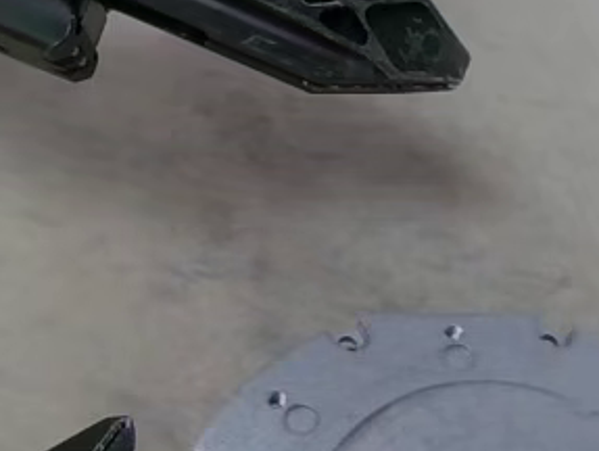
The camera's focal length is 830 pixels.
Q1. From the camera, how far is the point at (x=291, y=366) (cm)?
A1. About 11.4 centimeters

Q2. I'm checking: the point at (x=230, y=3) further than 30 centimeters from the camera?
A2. No

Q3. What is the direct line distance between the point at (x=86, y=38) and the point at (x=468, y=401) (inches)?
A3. About 4.3 inches

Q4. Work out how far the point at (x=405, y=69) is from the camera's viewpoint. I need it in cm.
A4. About 18.8 centimeters

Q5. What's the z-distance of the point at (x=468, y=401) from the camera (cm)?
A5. About 10.8 centimeters

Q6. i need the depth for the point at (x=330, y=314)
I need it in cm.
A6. About 18.7 centimeters

